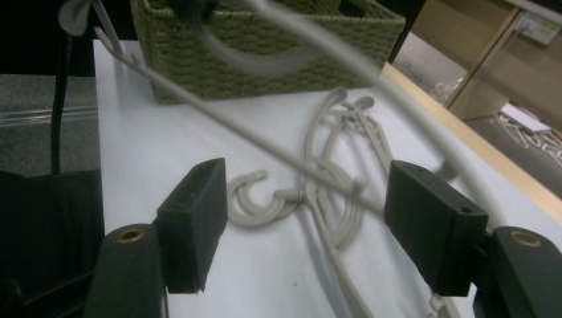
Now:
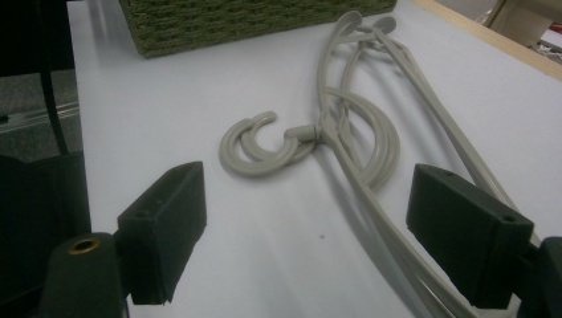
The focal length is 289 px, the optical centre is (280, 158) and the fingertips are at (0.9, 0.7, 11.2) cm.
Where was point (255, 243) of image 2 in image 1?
[241, 283]
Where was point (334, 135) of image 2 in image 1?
[313, 199]
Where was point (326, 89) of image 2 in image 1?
[311, 157]
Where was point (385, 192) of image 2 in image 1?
[347, 253]
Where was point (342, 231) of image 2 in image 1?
[311, 282]
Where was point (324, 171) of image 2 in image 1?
[302, 229]
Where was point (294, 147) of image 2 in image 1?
[281, 206]
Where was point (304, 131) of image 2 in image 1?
[290, 194]
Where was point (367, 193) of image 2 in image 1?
[334, 253]
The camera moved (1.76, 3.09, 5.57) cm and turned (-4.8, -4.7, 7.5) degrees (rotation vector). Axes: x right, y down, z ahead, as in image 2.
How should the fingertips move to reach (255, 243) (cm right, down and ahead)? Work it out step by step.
Match in image 1: (241, 283)
Lens distortion: small
With the camera's turn undone = (241, 283) rotated by (4.8, 4.7, -7.5) degrees = (280, 257)
Parallax in x = 280 - 255 = 25 px
Pixels from centre = 280 - 280 = 0 px
Depth = (focal length · move right - pixels from centre · move ahead) / parallax = (289 · 1.76 - 0 · 5.57) / 25 = (508.64 - 0) / 25 = 508.64 / 25 = 20.3 cm
Right of the camera = (x - centre x) · depth / focal length = (255 - 280) · 20.3 / 289 = -1.8 cm
Down from the camera = (y - centre y) · depth / focal length = (243 - 158) · 20.3 / 289 = 6.0 cm
Offset = (right, down, depth) - fingertips = (-1.8, 6.0, 20.3) - (0.9, 0.7, 11.2) = (-2.7, 5.3, 9.1) cm
Between the fingers? no
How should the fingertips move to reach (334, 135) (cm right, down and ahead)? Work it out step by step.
Match in image 1: (313, 199)
Lens distortion: small
With the camera's turn undone = (313, 199) rotated by (4.8, 4.7, -7.5) degrees = (340, 169)
Parallax in y = 169 - 135 = 34 px
Pixels from centre = 169 - 158 = 11 px
Depth = (focal length · move down - pixels from centre · move ahead) / parallax = (289 · 3.09 - 11 · 5.57) / 34 = (893.01 - 61.27) / 34 = 831.74 / 34 = 24.5 cm
Right of the camera = (x - centre x) · depth / focal length = (334 - 280) · 24.5 / 289 = 4.6 cm
Down from the camera = (y - centre y) · depth / focal length = (135 - 158) · 24.5 / 289 = -1.9 cm
Offset = (right, down, depth) - fingertips = (4.6, -1.9, 24.5) - (0.9, 0.7, 11.2) = (3.7, -2.6, 13.3) cm
Between the fingers? no
